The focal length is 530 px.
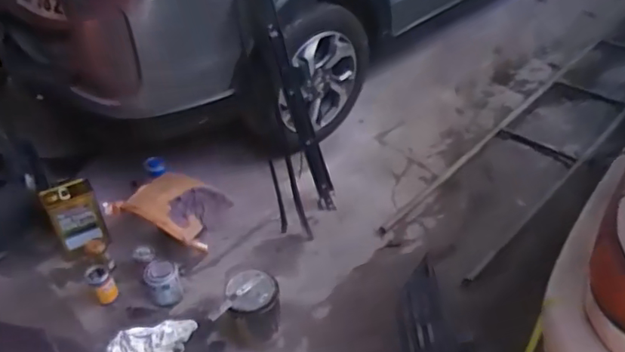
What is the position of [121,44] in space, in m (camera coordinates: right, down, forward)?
(-0.565, -0.390, 1.555)

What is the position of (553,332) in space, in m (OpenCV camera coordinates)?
(0.549, 0.357, 1.195)

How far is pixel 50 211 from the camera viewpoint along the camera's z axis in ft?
5.704

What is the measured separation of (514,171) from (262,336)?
45.80 inches

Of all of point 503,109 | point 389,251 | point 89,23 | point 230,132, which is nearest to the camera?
point 89,23

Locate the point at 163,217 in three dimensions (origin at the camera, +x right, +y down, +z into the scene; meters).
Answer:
(-0.476, 0.134, 1.676)

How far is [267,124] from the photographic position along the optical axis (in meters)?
2.036

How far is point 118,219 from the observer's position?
1778mm

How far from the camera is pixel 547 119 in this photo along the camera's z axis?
227.0cm

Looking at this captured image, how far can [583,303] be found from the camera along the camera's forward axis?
1.150m

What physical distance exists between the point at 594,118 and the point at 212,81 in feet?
5.197

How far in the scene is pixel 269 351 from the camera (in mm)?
1567

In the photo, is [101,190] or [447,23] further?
[447,23]

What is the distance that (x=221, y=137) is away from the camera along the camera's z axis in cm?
208.8

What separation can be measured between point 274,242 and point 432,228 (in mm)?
571

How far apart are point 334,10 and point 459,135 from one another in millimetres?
775

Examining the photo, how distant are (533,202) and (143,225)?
4.577 feet

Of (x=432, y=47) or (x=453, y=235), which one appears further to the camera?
(x=432, y=47)

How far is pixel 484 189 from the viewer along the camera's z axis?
2.015 m

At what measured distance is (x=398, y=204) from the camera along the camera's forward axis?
6.570 ft

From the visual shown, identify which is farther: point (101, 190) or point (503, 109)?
point (503, 109)

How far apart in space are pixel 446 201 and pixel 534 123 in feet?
2.027

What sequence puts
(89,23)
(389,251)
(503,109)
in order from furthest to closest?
1. (503,109)
2. (389,251)
3. (89,23)
